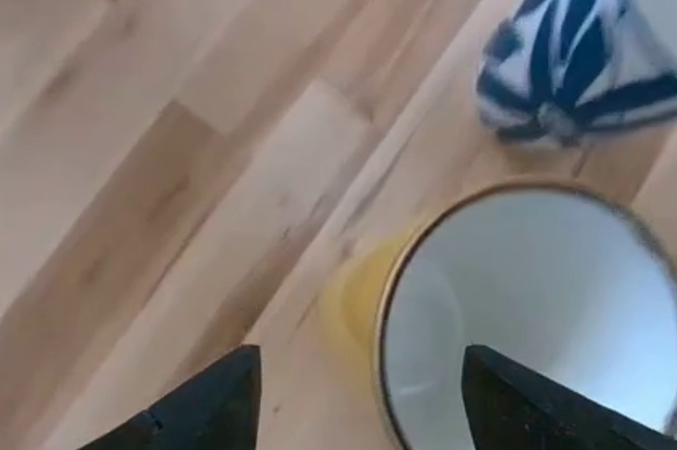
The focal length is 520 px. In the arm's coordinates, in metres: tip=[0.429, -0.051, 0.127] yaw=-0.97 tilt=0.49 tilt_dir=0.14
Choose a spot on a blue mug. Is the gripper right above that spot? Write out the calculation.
Blue mug: pixel (613, 58)
Going straight down, the gripper lands at: (278, 345)
Error right in the picture ≈ 0.098 m
Error up in the picture ≈ 0.097 m
Picture right, in the arm's axes = (cos(yaw), sin(yaw)) = (cos(-0.97), sin(-0.97)) = (0.565, -0.825)
Picture up, in the arm's axes = (-sin(yaw), cos(yaw)) = (0.825, 0.565)
Move = error right × picture right + error up × picture up = 0.098 × (0.565, -0.825) + 0.097 × (0.825, 0.565) = (0.135, -0.026) m
New position = tip + move = (0.429, -0.051) + (0.135, -0.026) = (0.564, -0.077) m
Distance to move = √(0.135² + (-0.026)²) = 0.137 m
Lined up (within 0.02 m)? 0.137 ≥ 0.02, so no
